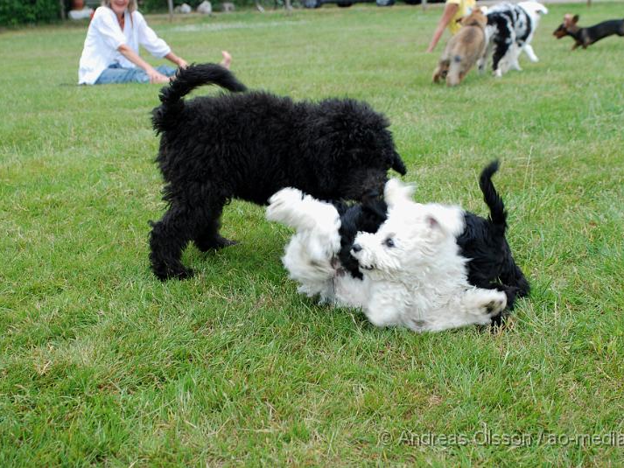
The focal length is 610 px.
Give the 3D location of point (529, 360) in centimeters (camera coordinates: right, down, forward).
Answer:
(94, 55, 262)

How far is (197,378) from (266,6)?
36.5 m

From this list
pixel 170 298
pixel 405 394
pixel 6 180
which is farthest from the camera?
pixel 6 180

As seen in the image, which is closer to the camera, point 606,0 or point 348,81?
point 348,81

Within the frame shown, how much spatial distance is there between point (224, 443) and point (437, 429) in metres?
0.79

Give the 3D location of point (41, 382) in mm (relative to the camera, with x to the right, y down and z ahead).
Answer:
(-1130, 622, 2563)

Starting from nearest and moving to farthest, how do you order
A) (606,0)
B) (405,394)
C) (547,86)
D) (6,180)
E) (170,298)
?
(405,394) < (170,298) < (6,180) < (547,86) < (606,0)

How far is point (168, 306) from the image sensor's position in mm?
3194

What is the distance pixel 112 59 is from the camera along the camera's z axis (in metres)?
10.9

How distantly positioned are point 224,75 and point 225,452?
2032mm

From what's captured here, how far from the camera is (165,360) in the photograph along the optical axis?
273 cm

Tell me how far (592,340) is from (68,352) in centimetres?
236

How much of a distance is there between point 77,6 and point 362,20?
49.3 feet

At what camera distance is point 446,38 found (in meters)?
17.2

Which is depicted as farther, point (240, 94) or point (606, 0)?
point (606, 0)

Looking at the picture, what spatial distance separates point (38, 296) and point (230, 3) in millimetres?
33989

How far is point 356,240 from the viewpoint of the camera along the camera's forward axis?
273cm

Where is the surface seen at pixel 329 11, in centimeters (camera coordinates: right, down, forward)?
(88, -1118, 3063)

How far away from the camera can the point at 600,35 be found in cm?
1351

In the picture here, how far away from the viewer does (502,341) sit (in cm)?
275

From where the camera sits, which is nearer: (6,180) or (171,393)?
(171,393)

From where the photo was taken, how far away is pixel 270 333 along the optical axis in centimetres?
293

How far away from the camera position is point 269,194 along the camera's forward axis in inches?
143
